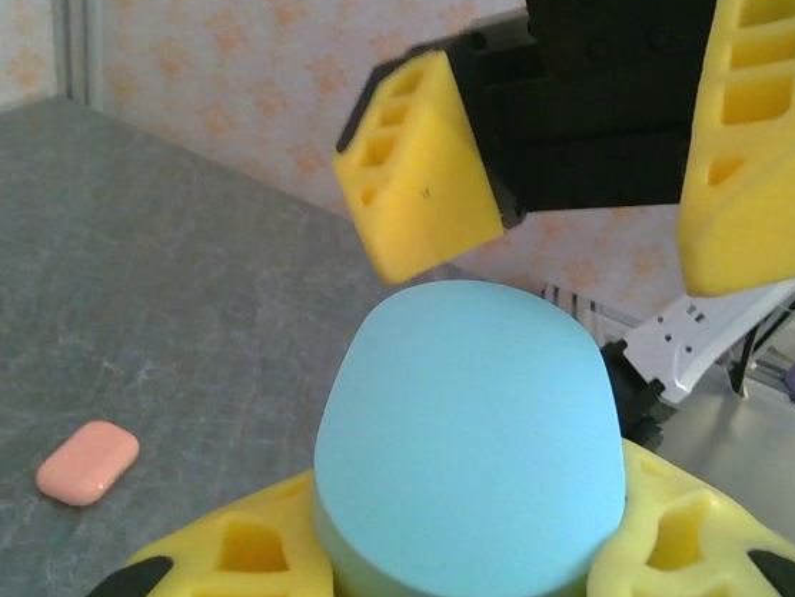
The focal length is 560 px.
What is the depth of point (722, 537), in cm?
6.5
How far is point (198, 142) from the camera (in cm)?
81.5
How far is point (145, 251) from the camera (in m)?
0.590
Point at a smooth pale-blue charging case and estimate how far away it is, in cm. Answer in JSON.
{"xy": [472, 480], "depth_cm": 6.4}
